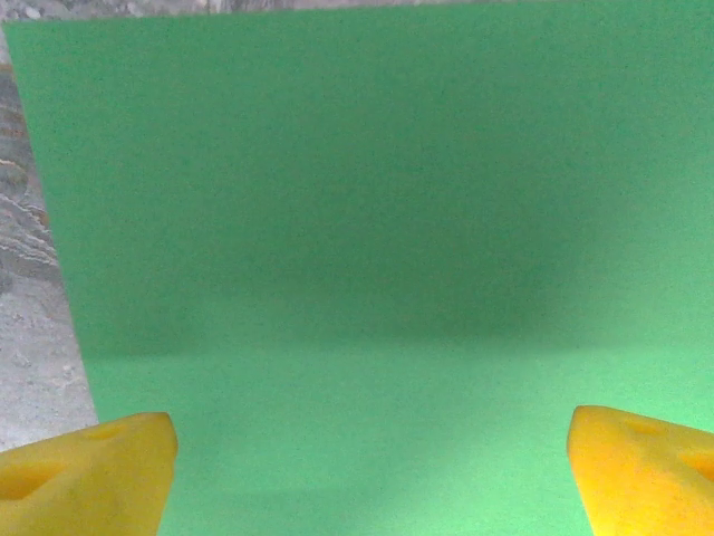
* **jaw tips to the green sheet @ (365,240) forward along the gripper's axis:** 2.9cm
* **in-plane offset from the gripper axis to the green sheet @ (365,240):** 0.1cm left, then 3.2cm up
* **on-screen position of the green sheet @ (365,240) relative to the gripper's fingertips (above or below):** above
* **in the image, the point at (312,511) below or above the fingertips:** below
